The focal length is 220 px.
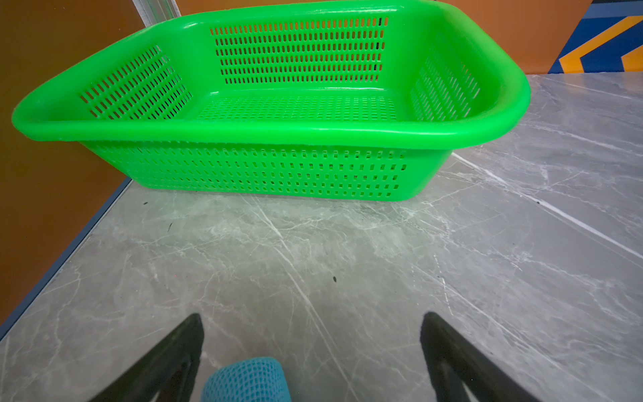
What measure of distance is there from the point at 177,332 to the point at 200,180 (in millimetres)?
150

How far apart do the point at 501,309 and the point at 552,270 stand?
53 mm

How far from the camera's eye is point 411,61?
28.2 centimetres

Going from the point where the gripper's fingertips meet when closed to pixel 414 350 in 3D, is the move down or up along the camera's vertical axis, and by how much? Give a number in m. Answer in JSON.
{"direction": "down", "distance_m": 0.038}

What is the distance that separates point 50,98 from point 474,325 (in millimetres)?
363

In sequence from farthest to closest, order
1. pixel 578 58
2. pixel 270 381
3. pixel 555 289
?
pixel 578 58, pixel 555 289, pixel 270 381

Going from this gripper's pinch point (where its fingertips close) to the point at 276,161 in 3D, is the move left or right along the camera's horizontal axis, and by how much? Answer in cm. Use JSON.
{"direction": "left", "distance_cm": 2.8}

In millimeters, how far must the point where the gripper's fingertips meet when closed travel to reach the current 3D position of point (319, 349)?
62

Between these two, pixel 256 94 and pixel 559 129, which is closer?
pixel 559 129

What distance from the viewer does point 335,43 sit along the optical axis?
30.1 centimetres

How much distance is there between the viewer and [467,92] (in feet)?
0.566

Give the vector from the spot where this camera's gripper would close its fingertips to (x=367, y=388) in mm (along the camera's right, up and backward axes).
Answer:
(30, -52, -33)

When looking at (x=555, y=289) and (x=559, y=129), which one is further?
(x=559, y=129)

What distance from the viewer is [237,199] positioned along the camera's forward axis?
22.8 cm

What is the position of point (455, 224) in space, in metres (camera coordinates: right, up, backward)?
(0.119, -0.022, -0.190)

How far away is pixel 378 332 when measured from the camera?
146 millimetres

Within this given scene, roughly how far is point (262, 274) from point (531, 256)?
0.205 m

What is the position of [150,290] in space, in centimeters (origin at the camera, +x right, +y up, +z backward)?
(-12.8, -6.8, -17.5)

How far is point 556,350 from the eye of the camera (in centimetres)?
13.3

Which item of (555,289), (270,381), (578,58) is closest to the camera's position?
(270,381)

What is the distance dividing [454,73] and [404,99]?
0.108 m

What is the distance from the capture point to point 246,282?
17.3 centimetres

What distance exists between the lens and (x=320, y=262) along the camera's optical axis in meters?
0.178

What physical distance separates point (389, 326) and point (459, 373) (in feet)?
0.251

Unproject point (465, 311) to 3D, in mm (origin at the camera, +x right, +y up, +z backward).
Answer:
(100, -71, -149)

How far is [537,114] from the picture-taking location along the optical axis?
0.277 m

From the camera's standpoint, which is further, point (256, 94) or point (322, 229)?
point (256, 94)
